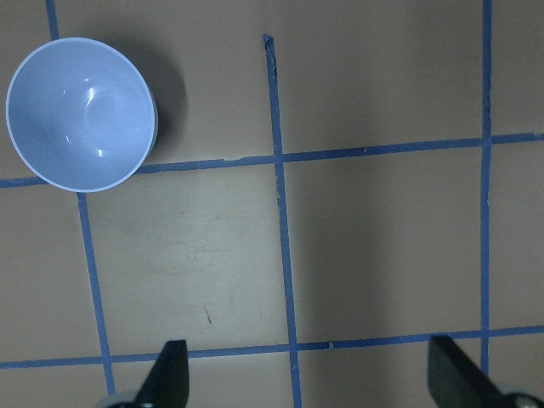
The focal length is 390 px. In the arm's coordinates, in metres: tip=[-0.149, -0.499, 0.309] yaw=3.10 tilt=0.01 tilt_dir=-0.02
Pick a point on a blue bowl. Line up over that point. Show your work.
Blue bowl: pixel (82, 110)
Going straight down, the gripper lands at: (290, 223)
Error right in the picture ~ -0.235 m
Error up in the picture ~ 0.138 m
Picture right, in the arm's axes = (cos(yaw), sin(yaw)) = (cos(3.10), sin(3.10)) = (-0.999, 0.042)
Picture up, in the arm's axes = (-sin(yaw), cos(yaw)) = (-0.042, -0.999)
Move = error right * picture right + error up * picture up = -0.235 * (-0.999, 0.042) + 0.138 * (-0.042, -0.999) = (0.229, -0.148) m
Goal = tip + move = (-0.149, -0.499) + (0.229, -0.148) = (0.080, -0.647) m
Distance to move = sqrt(0.229**2 + (-0.148)**2) = 0.273 m
Lined up before moving (within 0.02 m)? 0.273 >= 0.02, so no
